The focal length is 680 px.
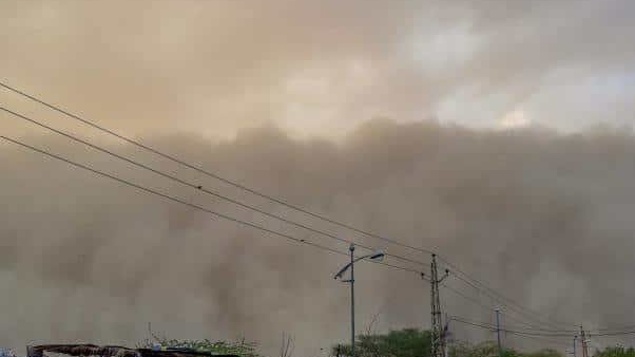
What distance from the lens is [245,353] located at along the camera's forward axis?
4111cm

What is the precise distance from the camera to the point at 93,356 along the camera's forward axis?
20582 mm

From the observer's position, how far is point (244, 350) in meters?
41.9

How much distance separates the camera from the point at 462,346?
3003 inches

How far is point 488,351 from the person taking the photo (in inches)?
2867
